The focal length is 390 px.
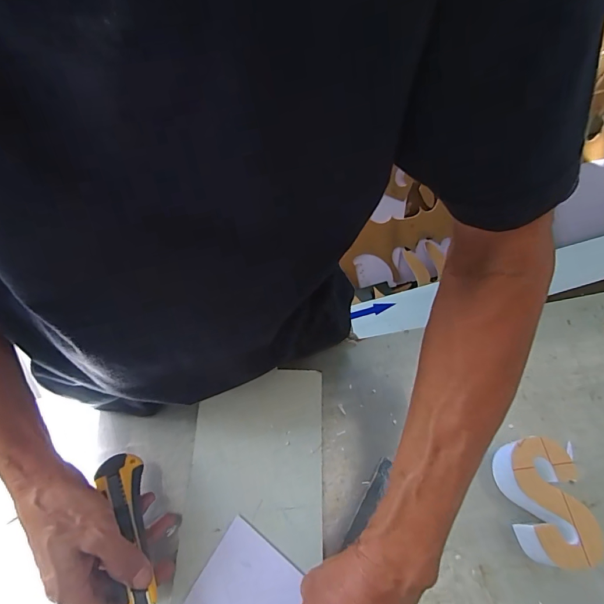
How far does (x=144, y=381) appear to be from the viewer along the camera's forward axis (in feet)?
1.053

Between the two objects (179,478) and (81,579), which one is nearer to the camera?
(81,579)

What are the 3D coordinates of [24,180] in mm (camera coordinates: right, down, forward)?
(-131, -57, 188)

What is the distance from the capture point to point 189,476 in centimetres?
40.8

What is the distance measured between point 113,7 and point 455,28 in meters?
0.130

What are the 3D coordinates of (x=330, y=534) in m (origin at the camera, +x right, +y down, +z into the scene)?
(0.028, 0.230, 0.383)

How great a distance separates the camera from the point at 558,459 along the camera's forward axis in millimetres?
384

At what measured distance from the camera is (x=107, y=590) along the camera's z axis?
0.315 m

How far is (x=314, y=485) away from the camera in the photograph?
407mm

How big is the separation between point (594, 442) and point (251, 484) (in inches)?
15.11

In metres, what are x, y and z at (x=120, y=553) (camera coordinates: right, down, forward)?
(-0.144, 0.200, 0.311)

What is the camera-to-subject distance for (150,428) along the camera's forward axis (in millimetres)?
438

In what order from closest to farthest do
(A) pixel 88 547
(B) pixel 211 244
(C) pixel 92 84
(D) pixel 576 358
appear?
(C) pixel 92 84 → (B) pixel 211 244 → (A) pixel 88 547 → (D) pixel 576 358

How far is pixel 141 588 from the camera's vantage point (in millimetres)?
322

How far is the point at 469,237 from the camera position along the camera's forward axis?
10.36 inches

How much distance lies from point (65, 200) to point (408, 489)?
0.904 ft

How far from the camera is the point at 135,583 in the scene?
0.318 meters

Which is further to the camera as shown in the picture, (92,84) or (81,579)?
(81,579)

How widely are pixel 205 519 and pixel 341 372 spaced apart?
8.26 inches

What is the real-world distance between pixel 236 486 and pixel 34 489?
17.8 centimetres

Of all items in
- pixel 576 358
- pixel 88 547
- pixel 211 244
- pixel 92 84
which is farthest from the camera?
pixel 576 358

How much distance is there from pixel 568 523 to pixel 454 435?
8.03 inches

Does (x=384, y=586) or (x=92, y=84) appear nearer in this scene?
(x=92, y=84)
